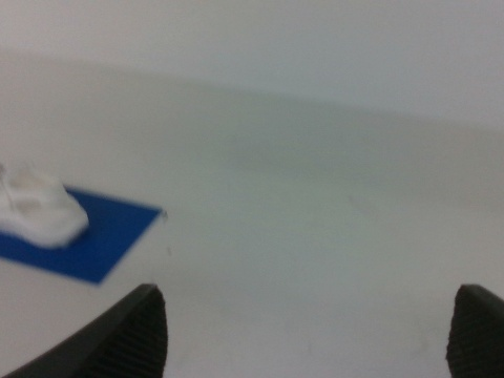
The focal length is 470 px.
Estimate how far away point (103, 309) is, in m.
0.348
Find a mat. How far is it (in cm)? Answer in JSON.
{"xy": [108, 236], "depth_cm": 41.0}
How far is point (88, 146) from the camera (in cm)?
51.7
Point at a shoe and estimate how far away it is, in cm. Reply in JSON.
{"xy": [18, 205], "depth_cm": 39.5}
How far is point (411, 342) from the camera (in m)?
0.346
